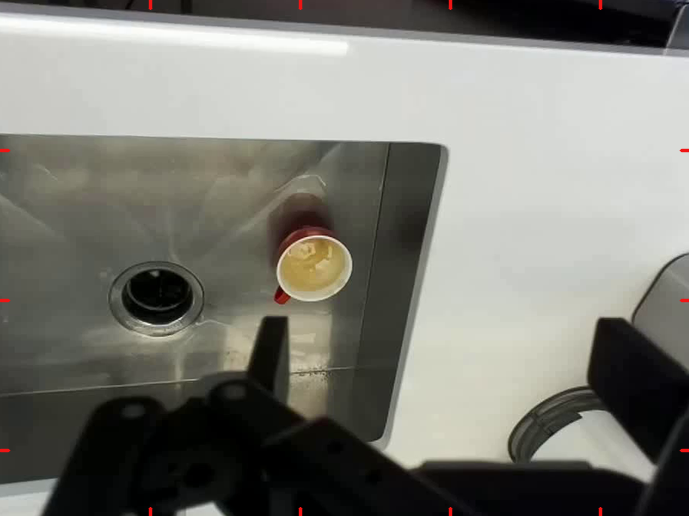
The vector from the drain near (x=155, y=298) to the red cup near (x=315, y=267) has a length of 21 cm.
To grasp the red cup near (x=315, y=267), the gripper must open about 9 cm.
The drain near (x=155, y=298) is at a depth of 73 cm.
